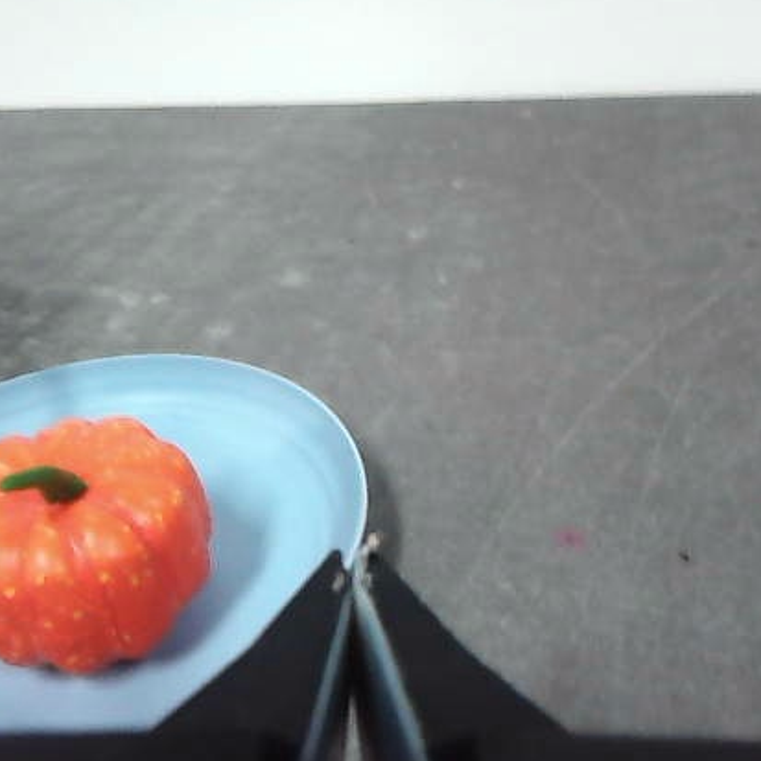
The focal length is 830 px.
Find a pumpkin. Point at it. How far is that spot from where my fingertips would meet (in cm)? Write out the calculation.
Where the fingertips would meet: at (353, 572), depth ≈ 13.4 cm
Pumpkin: at (70, 538), depth ≈ 23.1 cm
Forward = object depth - fingertip depth = 23.1 - 13.4 = 9.7 cm
Right of the fingertips ≈ -7.9 cm
Down from the fingertips ≈ 0.9 cm
Straight-line distance = √(forward² + right² + down²) = √(9.7² + (-7.9)² + 0.9²) = 12.5 cm
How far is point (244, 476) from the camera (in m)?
0.325
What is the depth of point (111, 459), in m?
0.254
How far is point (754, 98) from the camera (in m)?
0.653
